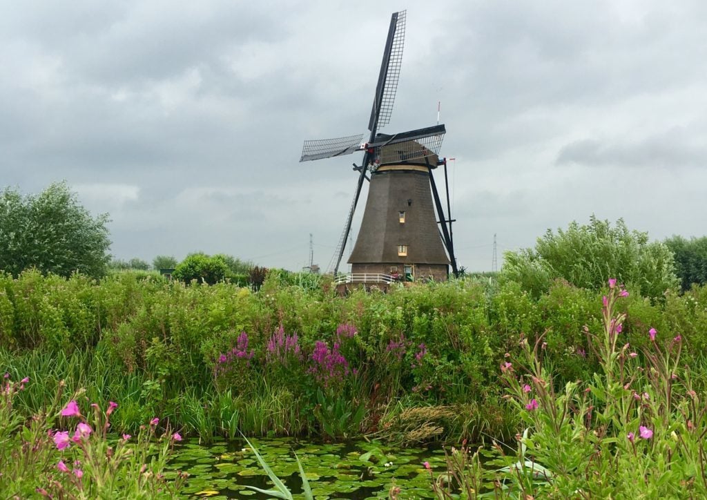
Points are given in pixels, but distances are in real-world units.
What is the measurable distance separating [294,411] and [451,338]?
213 cm

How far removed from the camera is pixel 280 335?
7.41 m

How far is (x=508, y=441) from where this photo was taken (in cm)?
692

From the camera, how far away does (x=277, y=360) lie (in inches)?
286

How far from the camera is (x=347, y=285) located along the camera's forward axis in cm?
2750

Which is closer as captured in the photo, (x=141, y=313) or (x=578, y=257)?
(x=141, y=313)

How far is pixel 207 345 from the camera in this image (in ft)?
23.9

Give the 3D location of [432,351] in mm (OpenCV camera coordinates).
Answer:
(994, 1272, 7484)

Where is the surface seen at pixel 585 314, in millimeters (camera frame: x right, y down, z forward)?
(3072, 856, 7895)

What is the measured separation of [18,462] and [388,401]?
510 centimetres

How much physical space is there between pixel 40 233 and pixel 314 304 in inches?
828

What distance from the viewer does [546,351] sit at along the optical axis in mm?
7641

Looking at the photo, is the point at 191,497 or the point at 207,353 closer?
the point at 191,497

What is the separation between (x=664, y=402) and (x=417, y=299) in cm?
520

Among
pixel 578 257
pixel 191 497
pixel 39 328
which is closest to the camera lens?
pixel 191 497

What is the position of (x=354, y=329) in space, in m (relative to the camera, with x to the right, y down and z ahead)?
(0.01, 1.01, 7.51)

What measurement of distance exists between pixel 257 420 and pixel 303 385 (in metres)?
0.69

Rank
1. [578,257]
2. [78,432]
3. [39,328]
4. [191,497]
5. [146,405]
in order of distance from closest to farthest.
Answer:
[78,432], [191,497], [146,405], [39,328], [578,257]

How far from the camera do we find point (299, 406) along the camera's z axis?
7230 mm

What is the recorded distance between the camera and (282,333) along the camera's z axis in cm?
743

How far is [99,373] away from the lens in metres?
7.71

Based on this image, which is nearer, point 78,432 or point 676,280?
point 78,432

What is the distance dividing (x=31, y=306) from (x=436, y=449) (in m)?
6.17
